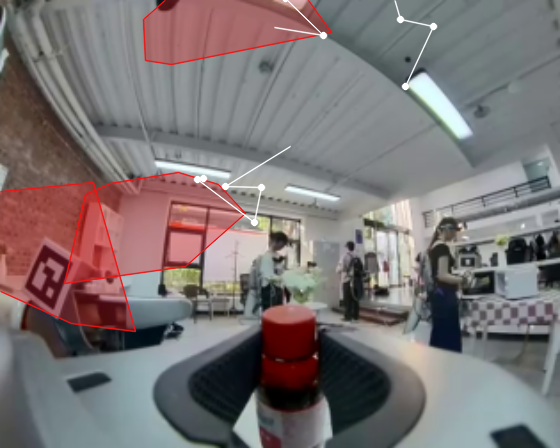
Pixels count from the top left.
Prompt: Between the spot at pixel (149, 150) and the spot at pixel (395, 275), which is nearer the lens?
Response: the spot at pixel (149, 150)

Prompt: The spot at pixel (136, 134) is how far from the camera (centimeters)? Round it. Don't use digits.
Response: two hundred sixteen centimetres

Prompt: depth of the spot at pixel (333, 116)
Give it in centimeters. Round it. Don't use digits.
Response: two hundred seven centimetres

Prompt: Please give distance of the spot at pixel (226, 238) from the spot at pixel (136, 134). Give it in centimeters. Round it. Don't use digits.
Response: two hundred eighty-five centimetres

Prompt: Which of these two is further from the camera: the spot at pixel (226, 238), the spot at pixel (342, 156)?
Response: the spot at pixel (226, 238)

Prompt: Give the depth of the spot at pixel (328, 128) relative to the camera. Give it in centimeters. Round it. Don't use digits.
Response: two hundred thirty centimetres

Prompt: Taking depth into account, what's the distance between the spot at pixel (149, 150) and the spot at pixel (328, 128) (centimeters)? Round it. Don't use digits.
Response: two hundred ninety-eight centimetres

